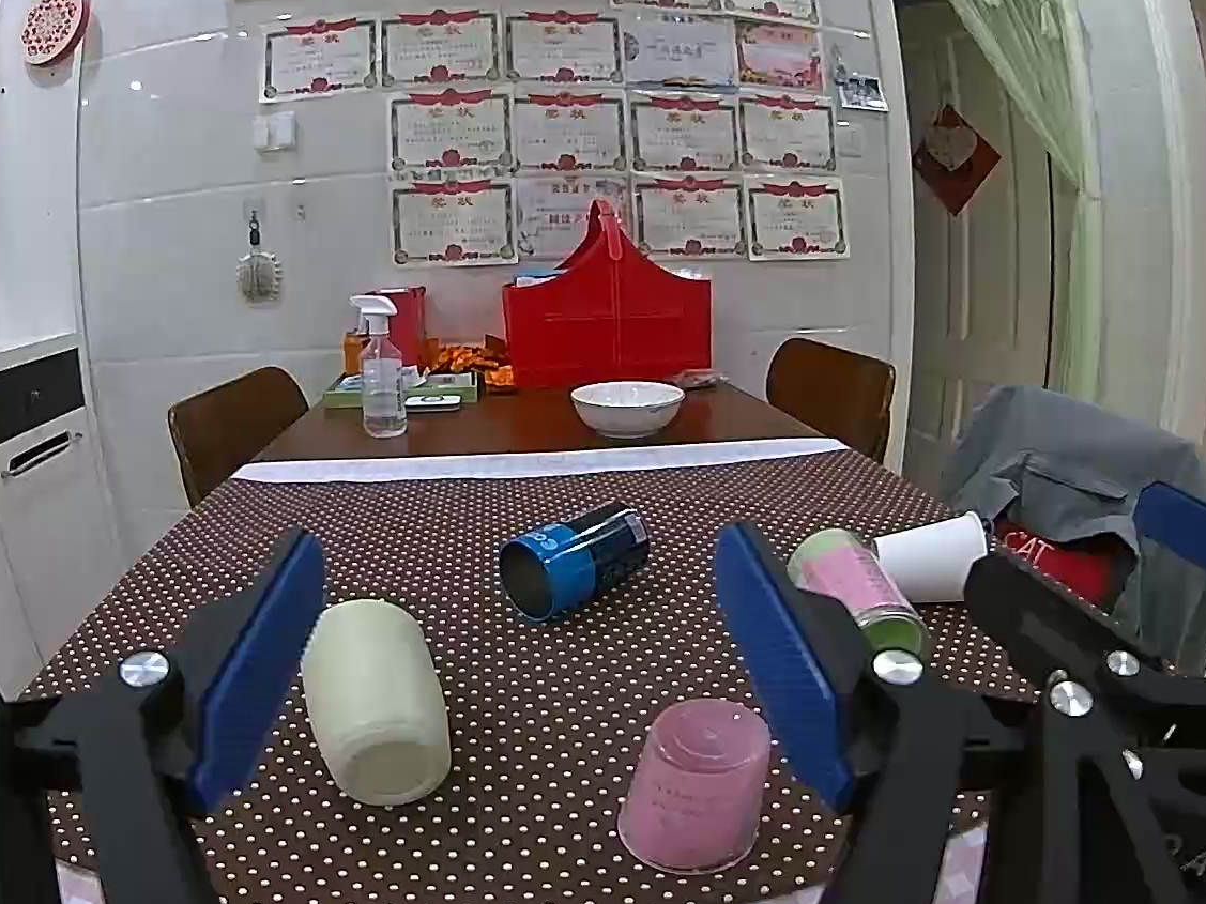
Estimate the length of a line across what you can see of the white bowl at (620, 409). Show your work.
Physical size ≈ 14.9 cm
Edges: (576, 409), (677, 409)
Size in the image = 677 - 576 = 101 px
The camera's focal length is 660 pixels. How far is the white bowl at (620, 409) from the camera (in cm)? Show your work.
Depth = focal length × physical size / size in the image = 660 × 14.9 / 101 = 97.4 cm
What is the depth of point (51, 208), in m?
1.364
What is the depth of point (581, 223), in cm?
147.3
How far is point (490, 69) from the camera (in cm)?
140.5
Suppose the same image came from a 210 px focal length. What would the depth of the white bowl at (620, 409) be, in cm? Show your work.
Depth = focal length × physical size / size in the image = 210 × 14.9 / 101 = 31.0 cm
